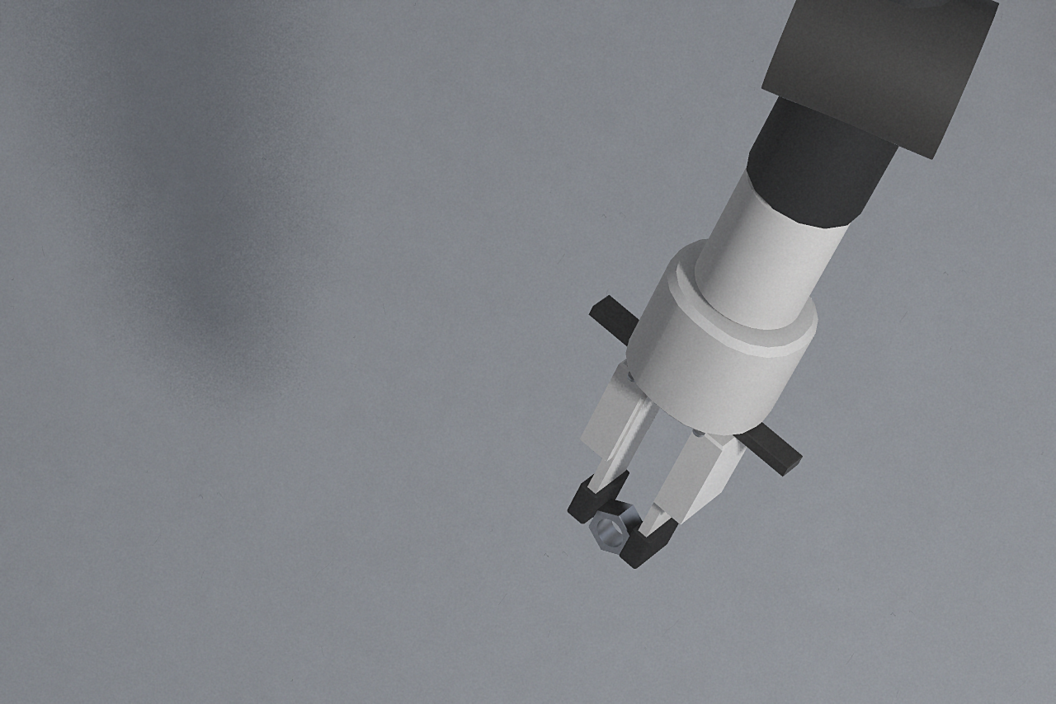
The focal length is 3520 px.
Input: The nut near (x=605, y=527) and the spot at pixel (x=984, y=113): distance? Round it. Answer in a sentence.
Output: They're about 0.5 m apart.
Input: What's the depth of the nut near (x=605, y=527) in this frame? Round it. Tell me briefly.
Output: 1.4 m from the camera.
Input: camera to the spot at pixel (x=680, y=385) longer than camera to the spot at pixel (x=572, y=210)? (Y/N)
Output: N
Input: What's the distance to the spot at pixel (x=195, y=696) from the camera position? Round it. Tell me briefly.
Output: Somewhere near 1.8 m.
